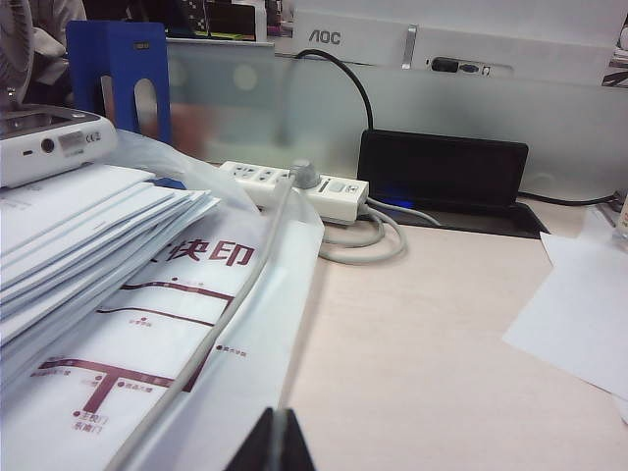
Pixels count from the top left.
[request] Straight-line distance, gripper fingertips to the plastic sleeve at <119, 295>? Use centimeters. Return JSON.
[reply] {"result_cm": 28.6}
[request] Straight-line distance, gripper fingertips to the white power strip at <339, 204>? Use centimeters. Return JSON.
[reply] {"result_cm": 42.8}
